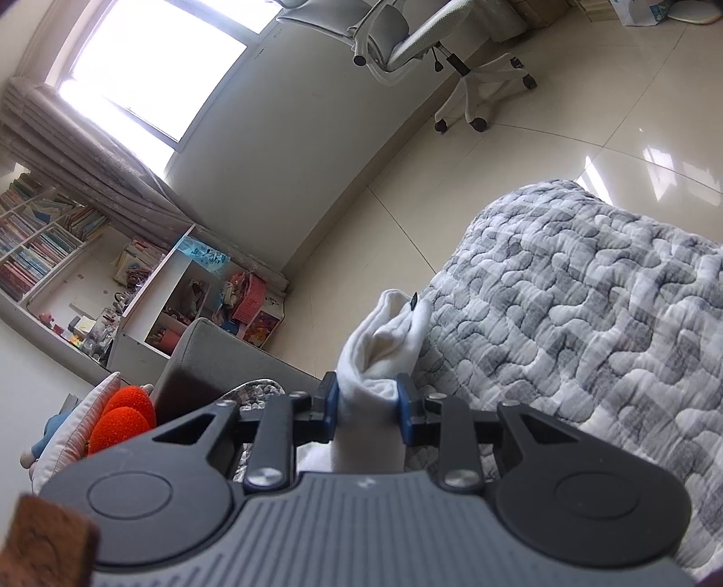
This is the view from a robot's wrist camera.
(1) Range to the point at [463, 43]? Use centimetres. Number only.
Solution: 153
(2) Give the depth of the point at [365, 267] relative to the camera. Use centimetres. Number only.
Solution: 141
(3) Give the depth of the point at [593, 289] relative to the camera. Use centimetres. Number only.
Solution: 16
